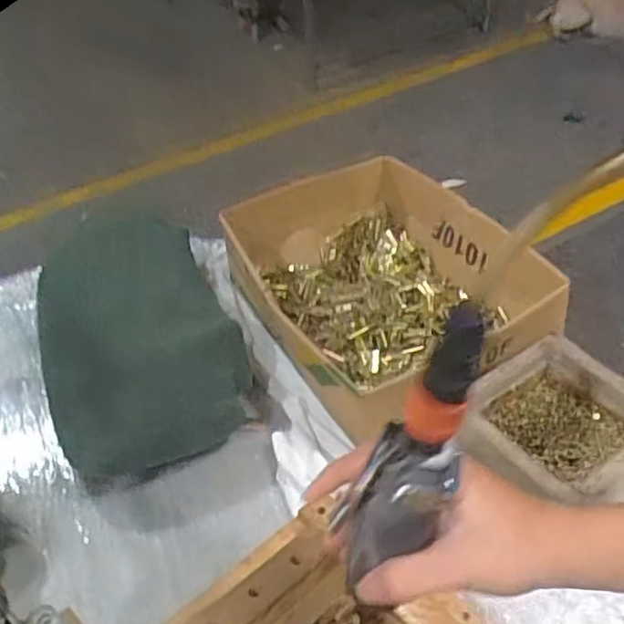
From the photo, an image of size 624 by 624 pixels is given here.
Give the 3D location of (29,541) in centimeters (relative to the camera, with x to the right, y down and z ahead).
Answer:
(-28.9, 23.5, 68.0)

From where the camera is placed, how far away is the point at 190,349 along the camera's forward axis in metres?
0.763

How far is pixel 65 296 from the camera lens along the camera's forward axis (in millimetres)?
808

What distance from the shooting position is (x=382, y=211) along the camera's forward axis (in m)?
1.015

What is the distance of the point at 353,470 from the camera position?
1.304 feet

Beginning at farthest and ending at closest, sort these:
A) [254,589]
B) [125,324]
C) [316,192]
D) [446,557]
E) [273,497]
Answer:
[316,192]
[125,324]
[273,497]
[254,589]
[446,557]

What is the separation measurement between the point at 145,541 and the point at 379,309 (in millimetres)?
404

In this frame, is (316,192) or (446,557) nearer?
(446,557)

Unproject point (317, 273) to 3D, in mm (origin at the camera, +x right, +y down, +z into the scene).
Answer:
(7, -55, 945)

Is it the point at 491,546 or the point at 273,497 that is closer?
the point at 491,546

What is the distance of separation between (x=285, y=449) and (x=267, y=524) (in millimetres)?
87

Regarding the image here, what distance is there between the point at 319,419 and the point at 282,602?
0.296 metres

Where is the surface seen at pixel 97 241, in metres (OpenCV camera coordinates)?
(-0.276, -0.091, 0.854)

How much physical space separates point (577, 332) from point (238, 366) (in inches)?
56.09

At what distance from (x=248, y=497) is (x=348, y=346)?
0.228 metres

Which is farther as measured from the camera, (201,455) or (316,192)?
(316,192)

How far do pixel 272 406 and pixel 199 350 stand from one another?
0.350 feet

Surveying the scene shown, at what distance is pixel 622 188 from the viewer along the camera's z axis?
260.8 centimetres

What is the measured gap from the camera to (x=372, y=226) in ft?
3.261

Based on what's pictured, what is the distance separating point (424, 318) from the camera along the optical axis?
2.768 feet

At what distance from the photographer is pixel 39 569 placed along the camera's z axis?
0.671 meters

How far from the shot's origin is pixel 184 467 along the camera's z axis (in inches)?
28.72

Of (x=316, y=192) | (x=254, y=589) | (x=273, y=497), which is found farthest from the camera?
(x=316, y=192)
